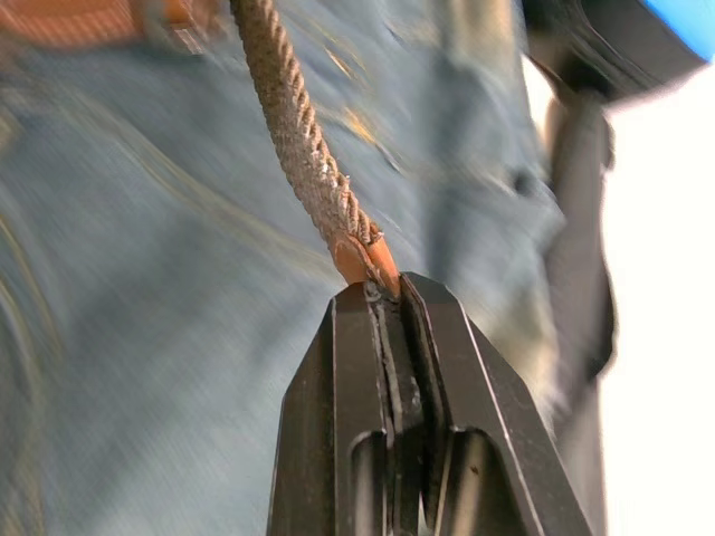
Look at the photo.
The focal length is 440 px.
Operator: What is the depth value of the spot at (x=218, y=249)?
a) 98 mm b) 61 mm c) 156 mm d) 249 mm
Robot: c
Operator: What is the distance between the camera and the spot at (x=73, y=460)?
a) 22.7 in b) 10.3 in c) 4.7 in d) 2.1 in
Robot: c
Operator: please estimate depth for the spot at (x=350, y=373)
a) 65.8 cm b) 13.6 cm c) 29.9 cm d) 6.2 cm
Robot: d
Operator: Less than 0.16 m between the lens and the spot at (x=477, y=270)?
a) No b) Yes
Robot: a
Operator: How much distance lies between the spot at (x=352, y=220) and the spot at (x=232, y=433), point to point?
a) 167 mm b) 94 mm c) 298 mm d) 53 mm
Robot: b
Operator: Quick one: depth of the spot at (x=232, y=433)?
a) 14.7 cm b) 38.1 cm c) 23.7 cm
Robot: a
